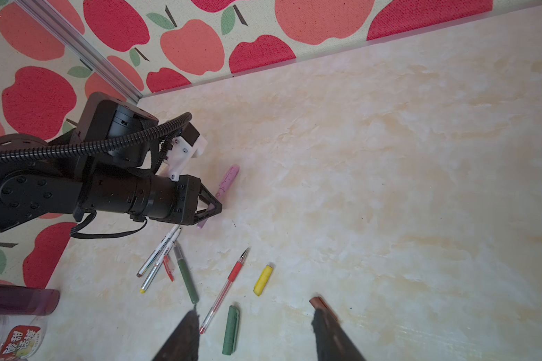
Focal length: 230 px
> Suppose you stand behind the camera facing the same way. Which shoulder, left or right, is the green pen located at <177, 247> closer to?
left
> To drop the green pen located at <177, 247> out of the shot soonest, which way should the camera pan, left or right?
right
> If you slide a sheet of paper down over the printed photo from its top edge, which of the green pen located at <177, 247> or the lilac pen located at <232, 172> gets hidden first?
the lilac pen
